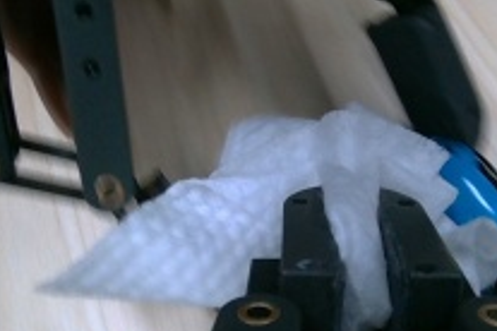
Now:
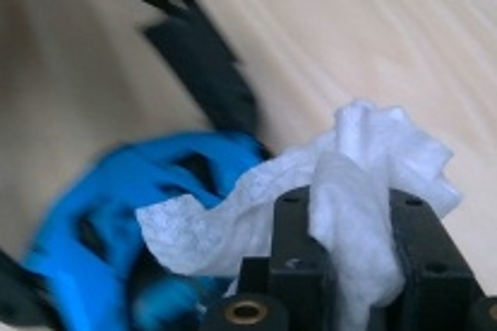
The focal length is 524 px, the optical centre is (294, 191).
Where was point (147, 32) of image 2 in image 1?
[369, 29]
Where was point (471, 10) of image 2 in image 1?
out of view
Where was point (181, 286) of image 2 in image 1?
hidden
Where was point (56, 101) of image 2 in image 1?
[249, 88]
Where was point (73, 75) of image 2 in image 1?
[265, 62]
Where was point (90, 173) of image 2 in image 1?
hidden
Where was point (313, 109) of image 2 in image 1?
out of view
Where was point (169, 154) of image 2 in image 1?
hidden
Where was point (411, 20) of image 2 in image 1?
out of view
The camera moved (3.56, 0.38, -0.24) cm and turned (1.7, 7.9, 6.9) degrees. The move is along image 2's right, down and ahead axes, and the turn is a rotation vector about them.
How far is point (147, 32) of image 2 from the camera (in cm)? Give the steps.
Match in image 1: (369, 29)
Lens distortion: small
Corrected for the turn = (369, 29) rotated by (-1.7, -7.9, -6.9) degrees = (277, 44)
Shift in x = 277 - 147 = 130 px
Pixels from centre = 277 - 294 = -17 px
Depth = (focal length × move right - pixels from centre × move ahead) / shift = (524 × 3.56 - (-17) × (-0.24)) / 130 = (1865.44 - 4.08) / 130 = 1861.36 / 130 = 14.3 cm
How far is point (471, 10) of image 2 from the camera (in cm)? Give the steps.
Match in image 1: out of view, so can't triangulate
Estimated depth ≈ 19.7 cm
